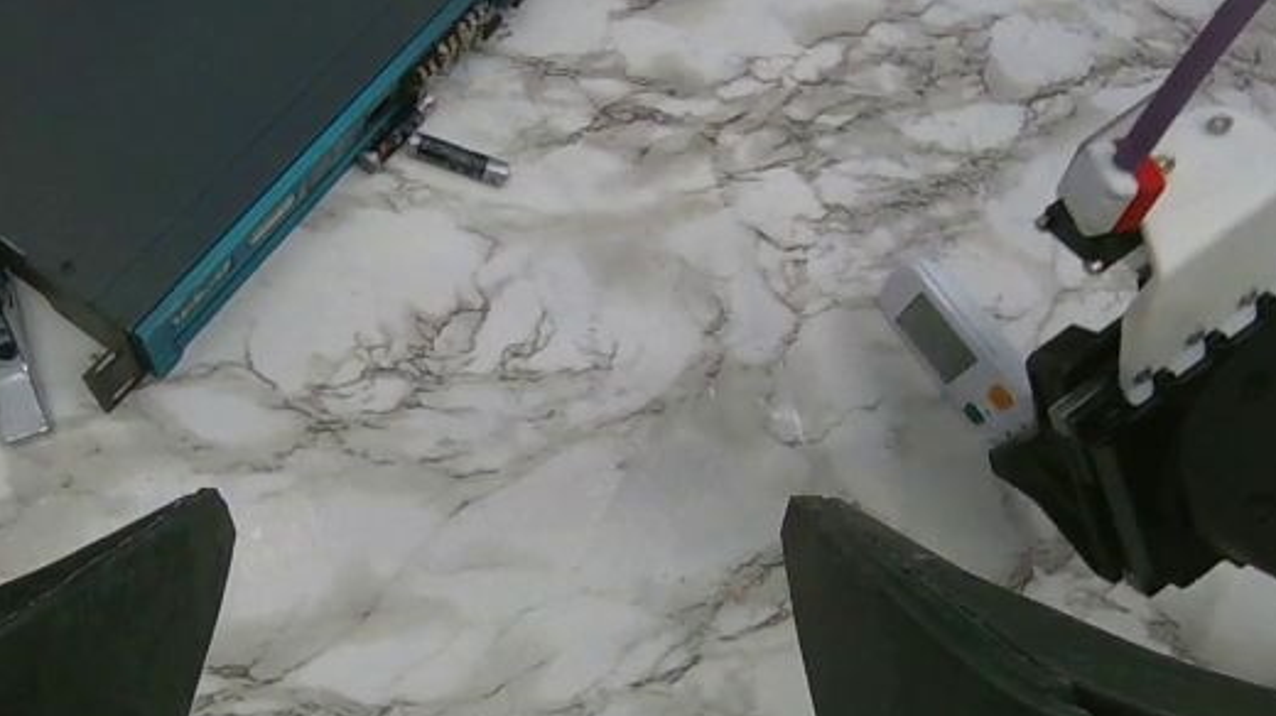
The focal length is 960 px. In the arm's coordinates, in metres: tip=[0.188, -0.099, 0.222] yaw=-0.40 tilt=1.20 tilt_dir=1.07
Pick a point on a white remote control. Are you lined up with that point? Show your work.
White remote control: pixel (965, 351)
Spot straight below the gripper: (395, 632)
Gap right in the picture: about 0.221 m
Gap up in the picture: about 0.111 m
Picture right, in the arm's axes = (cos(yaw), sin(yaw)) = (cos(-0.40), sin(-0.40)) = (0.921, -0.389)
Picture up, in the arm's axes = (-sin(yaw), cos(yaw)) = (0.389, 0.921)
Move = gap right * picture right + gap up * picture up = 0.221 * (0.921, -0.389) + 0.111 * (0.389, 0.921) = (0.247, 0.016) m
New position = tip + move = (0.188, -0.099) + (0.247, 0.016) = (0.435, -0.083) m
Distance to move = sqrt(0.247^2 + 0.016^2) = 0.248 m
Lined up (within 0.02 m)? 0.248 >= 0.02, so no
